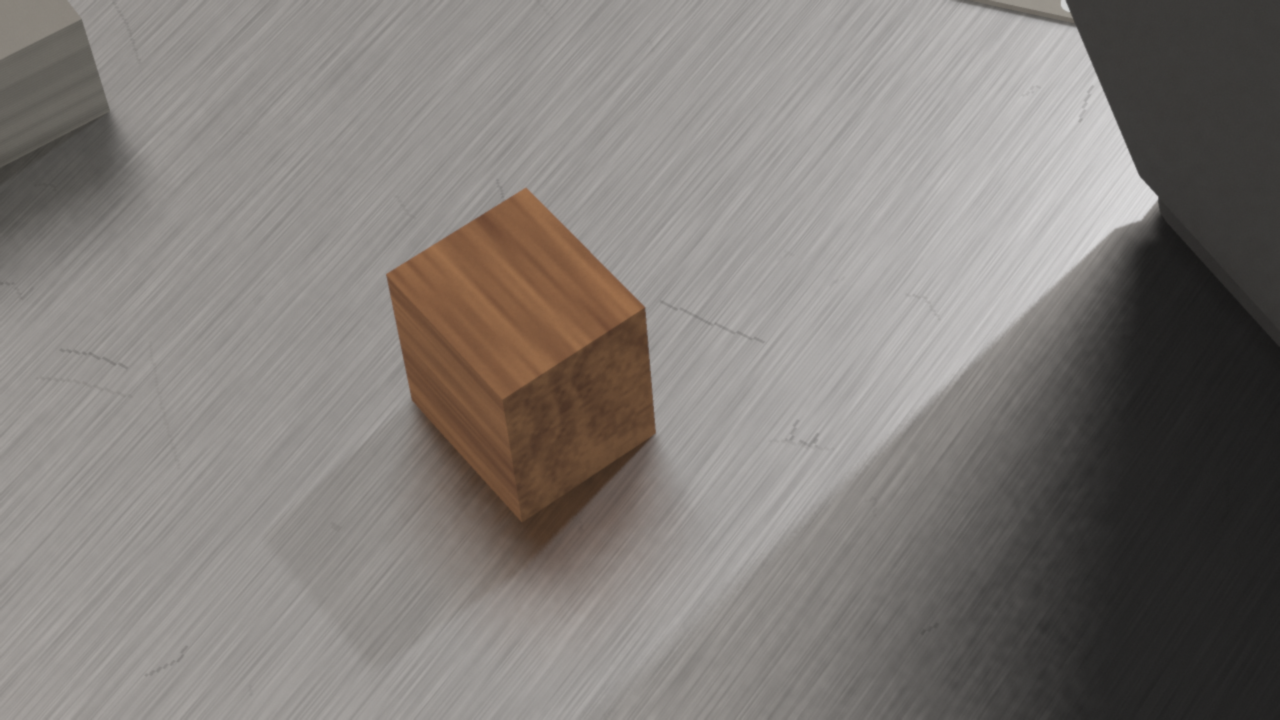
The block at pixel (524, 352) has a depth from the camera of five hundred eighteen millimetres.
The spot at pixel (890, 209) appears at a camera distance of five hundred eighty-six millimetres.
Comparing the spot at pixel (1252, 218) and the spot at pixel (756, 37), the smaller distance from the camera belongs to the spot at pixel (1252, 218).
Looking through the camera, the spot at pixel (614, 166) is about five hundred ninety-seven millimetres away.
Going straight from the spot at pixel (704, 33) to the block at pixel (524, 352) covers one hundred twenty-six millimetres.
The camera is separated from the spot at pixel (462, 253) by five hundred thirty-three millimetres.
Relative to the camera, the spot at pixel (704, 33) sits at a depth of six hundred eighteen millimetres.
